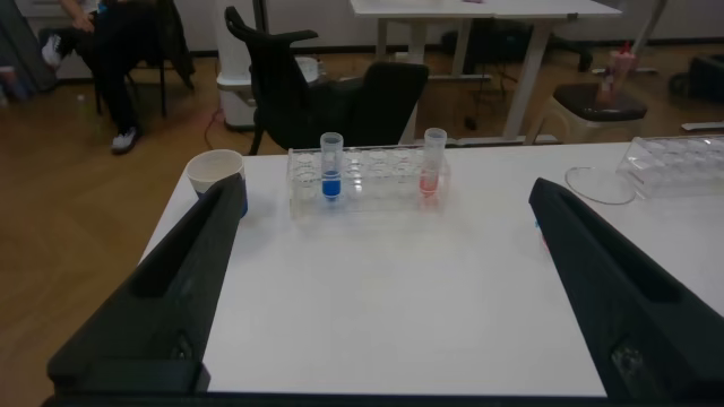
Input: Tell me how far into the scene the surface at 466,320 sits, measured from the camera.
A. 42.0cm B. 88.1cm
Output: A
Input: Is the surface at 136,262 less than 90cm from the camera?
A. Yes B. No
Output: B
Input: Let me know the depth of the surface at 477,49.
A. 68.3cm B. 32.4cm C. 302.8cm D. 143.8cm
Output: C
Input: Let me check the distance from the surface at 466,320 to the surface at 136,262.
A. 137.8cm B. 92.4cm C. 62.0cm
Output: A
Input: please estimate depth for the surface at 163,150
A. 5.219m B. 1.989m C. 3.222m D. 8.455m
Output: B
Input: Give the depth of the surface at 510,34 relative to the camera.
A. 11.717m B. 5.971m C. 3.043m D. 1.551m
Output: C
